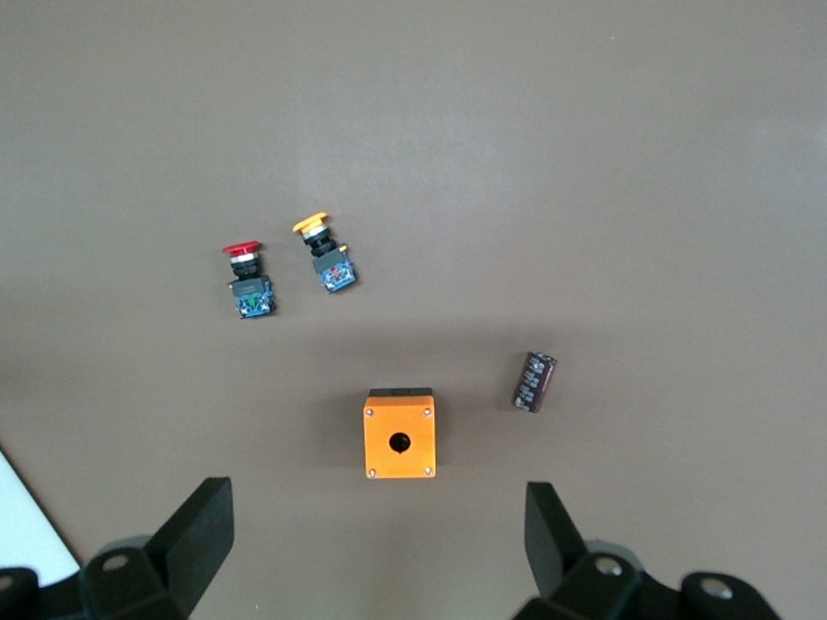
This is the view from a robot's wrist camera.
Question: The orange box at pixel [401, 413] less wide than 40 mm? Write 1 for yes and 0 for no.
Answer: 0

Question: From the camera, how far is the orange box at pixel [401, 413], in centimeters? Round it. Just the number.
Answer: 51

